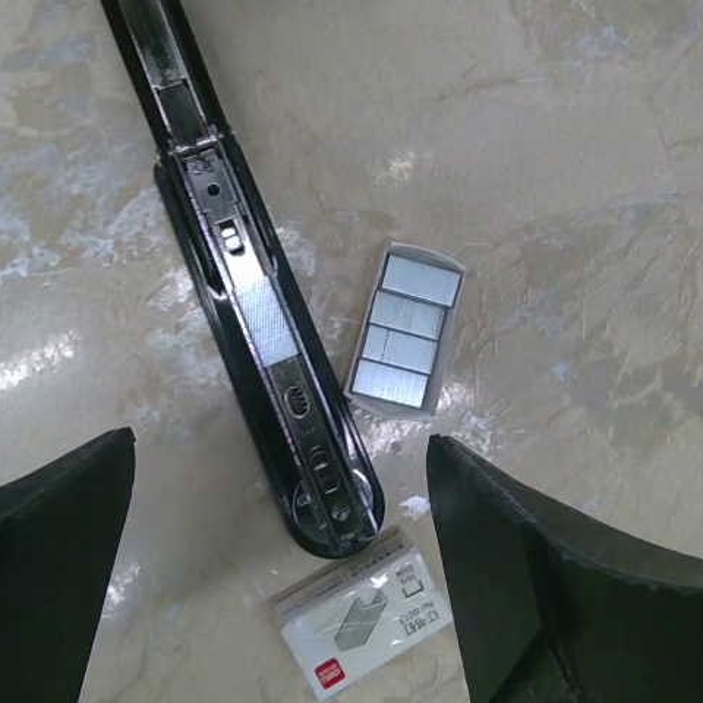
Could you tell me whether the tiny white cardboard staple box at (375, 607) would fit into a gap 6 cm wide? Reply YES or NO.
YES
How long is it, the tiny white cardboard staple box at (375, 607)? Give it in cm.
5.3 cm
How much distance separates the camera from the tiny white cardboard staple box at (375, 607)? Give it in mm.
194 mm
